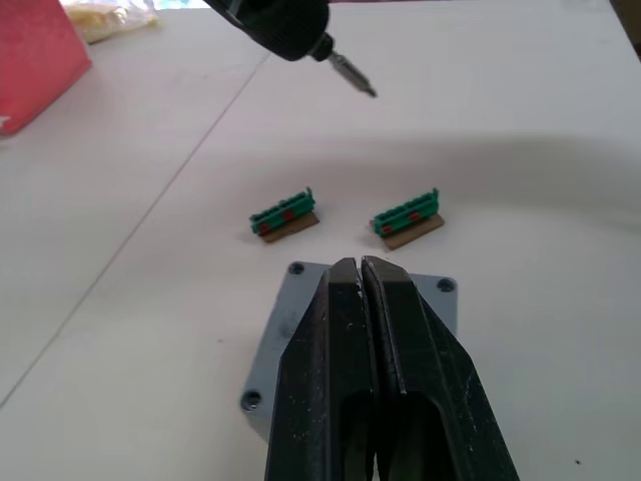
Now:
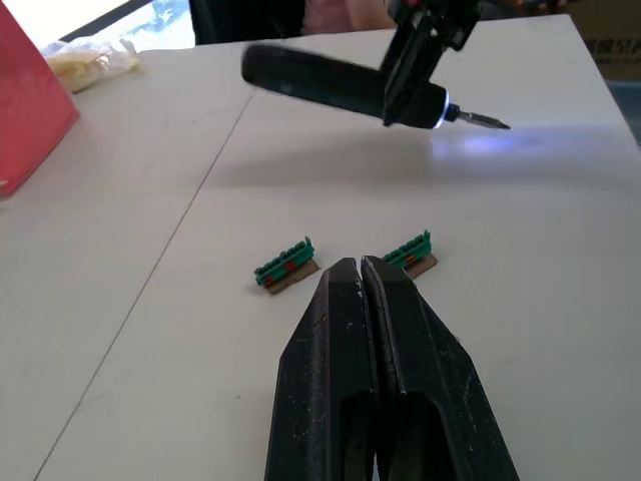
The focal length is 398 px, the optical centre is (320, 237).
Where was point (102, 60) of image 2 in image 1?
[119, 13]
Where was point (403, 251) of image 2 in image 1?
[407, 207]
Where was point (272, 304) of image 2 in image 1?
[267, 252]
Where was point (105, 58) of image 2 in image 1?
[123, 11]
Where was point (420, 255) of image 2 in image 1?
[426, 213]
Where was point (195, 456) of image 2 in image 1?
[170, 394]
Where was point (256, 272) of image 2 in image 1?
[252, 218]
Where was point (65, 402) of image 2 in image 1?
[44, 332]
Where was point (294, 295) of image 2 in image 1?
[291, 245]
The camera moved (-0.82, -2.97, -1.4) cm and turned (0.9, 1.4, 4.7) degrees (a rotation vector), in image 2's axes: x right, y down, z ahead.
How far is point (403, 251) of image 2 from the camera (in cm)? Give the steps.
Same point in image 1: (407, 207)
Lens distortion: small
With the camera's turn undone = (407, 207) rotated by (-0.9, -1.4, -4.7) degrees = (394, 207)
Shift in y = 207 − 251 = -44 px
Pixels from centre = 207 − 237 = -30 px
Depth = (focal length × move down − pixels from centre × move ahead) ÷ shift = (398 × (-2.97) − (-30) × (-1.4)) ÷ (-44) = (-1182.06 − 42) ÷ (-44) = -1224.06 ÷ (-44) = 27.8 cm
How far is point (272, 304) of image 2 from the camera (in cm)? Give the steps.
Same point in image 1: (267, 252)
Lens distortion: small
With the camera's turn undone = (267, 252) rotated by (-0.9, -1.4, -4.7) degrees = (259, 263)
Shift in y = 263 − 304 = -41 px
Pixels from centre = 263 − 237 = 26 px
Depth = (focal length × move down − pixels from centre × move ahead) ÷ shift = (398 × (-2.97) − 26 × (-1.4)) ÷ (-41) = (-1182.06 − (-36.4)) ÷ (-41) = -1145.66 ÷ (-41) = 27.9 cm
